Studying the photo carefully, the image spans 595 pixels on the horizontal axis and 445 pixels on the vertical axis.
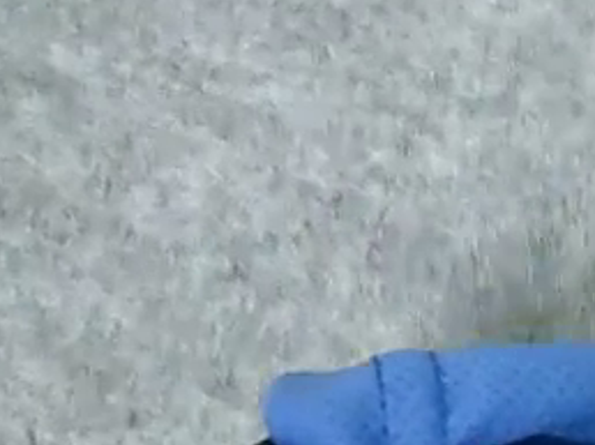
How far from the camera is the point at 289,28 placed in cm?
20.1

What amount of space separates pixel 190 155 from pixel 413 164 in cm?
4.1

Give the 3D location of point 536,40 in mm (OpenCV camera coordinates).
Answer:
(45, -35, 197)

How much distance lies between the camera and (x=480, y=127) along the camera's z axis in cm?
19.4

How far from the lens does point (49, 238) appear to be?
193 mm

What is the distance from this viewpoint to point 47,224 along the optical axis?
194mm

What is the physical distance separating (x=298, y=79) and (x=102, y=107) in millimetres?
36

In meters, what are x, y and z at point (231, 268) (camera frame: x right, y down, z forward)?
(-0.012, 0.008, 0.189)

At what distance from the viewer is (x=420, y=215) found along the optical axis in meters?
0.190

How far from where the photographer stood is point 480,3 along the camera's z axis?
20.0cm

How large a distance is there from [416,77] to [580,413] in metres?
0.091

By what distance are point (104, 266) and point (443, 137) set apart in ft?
0.215

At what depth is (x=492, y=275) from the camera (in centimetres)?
18.6

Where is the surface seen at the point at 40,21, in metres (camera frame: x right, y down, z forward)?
(-0.048, -0.037, 0.205)

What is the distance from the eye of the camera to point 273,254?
18.9cm

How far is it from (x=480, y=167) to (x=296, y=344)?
47 mm

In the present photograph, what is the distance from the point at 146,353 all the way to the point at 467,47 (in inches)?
3.22

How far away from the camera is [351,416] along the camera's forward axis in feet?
0.382
